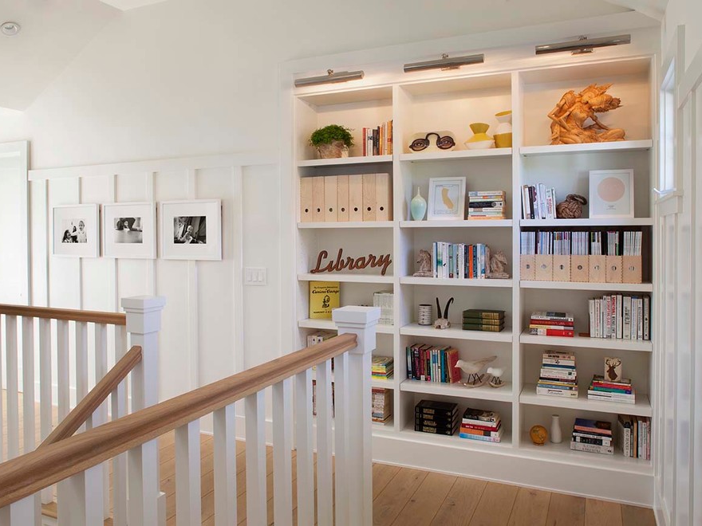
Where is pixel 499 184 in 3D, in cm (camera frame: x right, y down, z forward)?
(86, -46, 324)

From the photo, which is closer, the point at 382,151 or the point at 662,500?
the point at 662,500

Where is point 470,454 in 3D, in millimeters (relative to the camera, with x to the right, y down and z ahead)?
(648, 1043, 3035)

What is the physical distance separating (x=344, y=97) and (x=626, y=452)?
8.33 ft

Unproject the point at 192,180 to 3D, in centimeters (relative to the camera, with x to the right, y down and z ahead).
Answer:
(-109, -57, 387)

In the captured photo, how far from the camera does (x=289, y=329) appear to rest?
11.4ft

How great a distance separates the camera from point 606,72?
2.89 meters

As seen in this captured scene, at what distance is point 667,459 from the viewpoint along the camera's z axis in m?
2.26

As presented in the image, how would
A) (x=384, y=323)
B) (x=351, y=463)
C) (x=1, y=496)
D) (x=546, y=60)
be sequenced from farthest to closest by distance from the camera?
(x=384, y=323), (x=546, y=60), (x=351, y=463), (x=1, y=496)

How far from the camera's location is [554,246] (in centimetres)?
292

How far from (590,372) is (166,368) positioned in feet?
9.20

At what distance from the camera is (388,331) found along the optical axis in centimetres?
325

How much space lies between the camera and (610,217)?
281cm

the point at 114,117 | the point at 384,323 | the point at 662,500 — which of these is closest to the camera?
the point at 662,500

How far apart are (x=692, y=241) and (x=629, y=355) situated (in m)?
1.54

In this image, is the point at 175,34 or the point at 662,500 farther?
the point at 175,34

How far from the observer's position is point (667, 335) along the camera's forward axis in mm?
2312

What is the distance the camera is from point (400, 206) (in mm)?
3195

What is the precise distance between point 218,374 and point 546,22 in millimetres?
2920

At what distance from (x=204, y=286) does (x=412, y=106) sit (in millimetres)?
1834

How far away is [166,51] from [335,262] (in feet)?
6.36

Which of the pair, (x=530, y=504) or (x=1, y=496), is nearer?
(x=1, y=496)

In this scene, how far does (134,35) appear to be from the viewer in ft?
13.4
